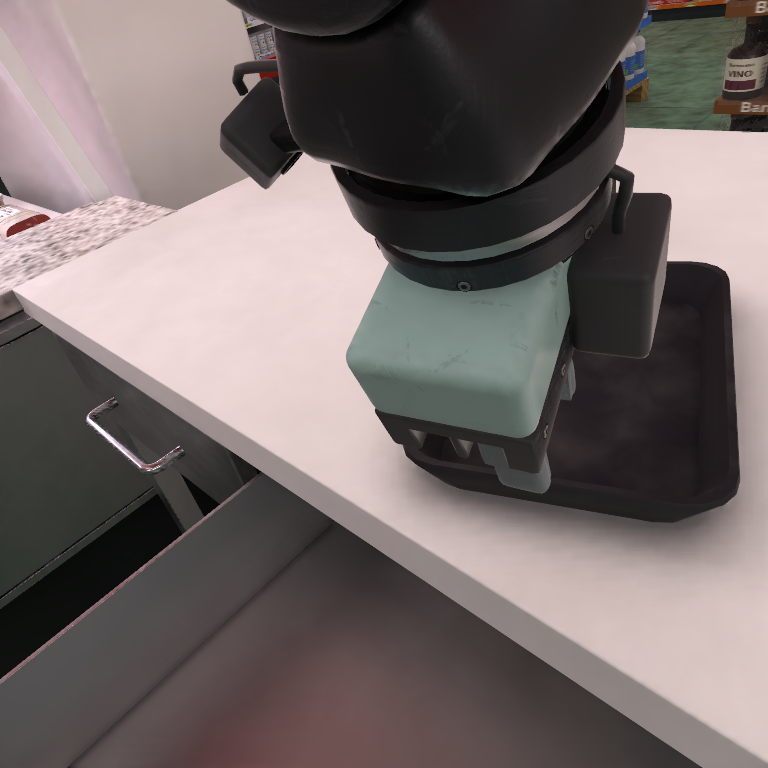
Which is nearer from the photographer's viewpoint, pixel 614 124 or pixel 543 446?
pixel 614 124

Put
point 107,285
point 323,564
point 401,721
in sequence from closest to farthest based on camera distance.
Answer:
point 401,721
point 323,564
point 107,285

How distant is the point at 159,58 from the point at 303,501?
94.5 centimetres

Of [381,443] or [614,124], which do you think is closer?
[614,124]

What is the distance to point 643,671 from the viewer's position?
0.26m

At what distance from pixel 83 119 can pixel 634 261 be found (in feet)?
4.07

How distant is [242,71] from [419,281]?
0.283ft

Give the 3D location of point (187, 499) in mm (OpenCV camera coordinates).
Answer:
(-335, 197, 1018)

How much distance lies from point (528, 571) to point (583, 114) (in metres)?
0.24

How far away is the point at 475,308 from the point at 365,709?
0.39 m

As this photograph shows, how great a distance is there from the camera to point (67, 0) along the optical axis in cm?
96.0

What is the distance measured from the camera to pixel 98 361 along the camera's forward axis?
654 mm

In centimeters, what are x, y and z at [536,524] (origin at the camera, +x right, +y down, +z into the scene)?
(8.4, 7.8, 33.0)

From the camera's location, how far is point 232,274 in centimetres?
67.9

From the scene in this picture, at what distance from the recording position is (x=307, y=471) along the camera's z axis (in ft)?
1.31

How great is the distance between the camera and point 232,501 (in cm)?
48.5

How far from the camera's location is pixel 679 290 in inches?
18.26

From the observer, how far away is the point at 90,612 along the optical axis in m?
0.42

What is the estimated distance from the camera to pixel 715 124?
3248 mm

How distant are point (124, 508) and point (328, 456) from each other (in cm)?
98.9

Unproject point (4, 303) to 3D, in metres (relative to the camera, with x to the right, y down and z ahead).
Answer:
(-0.492, -0.104, 0.773)

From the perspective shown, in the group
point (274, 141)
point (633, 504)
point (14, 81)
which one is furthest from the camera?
point (14, 81)

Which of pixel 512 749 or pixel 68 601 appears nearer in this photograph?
pixel 512 749
